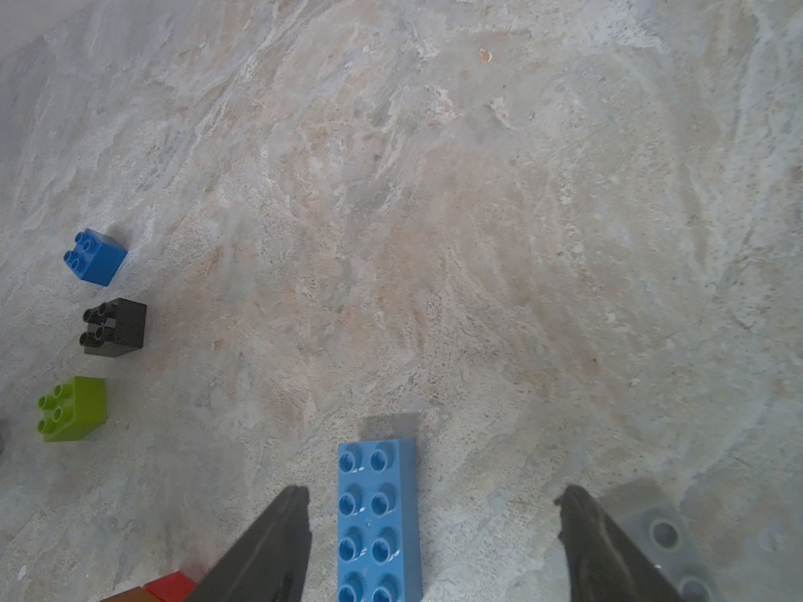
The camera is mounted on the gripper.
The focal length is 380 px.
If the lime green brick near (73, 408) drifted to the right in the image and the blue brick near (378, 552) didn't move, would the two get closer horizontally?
yes

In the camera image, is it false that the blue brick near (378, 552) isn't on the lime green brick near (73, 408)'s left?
no

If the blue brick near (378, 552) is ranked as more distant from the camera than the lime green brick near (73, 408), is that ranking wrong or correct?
wrong

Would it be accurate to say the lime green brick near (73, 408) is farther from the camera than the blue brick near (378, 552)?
yes

